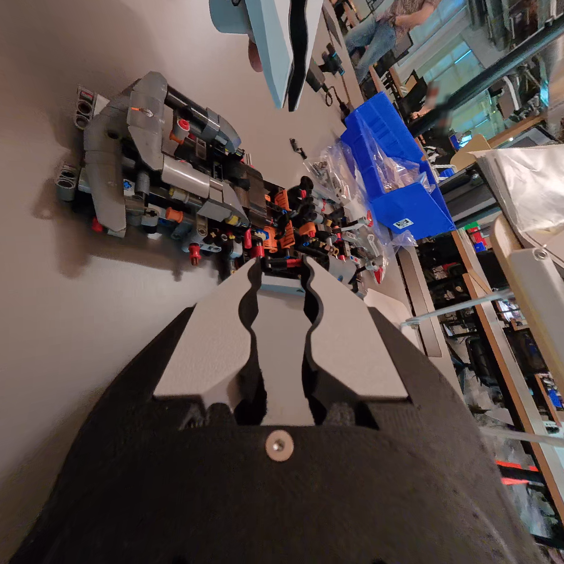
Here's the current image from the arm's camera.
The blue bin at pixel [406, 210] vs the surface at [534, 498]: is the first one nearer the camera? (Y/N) Y
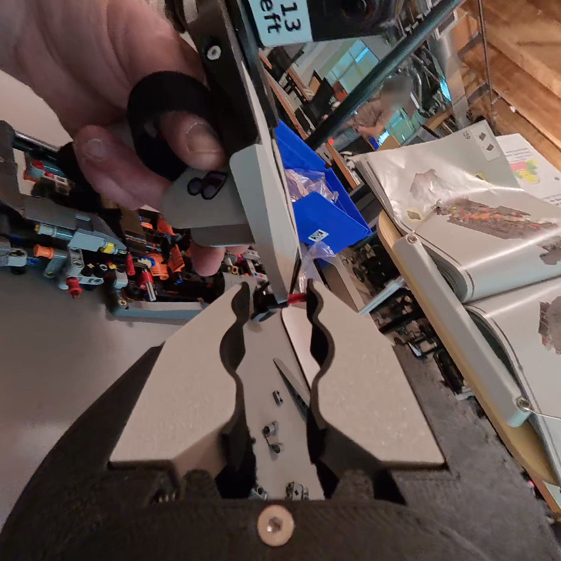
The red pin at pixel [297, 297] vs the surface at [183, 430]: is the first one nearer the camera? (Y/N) N
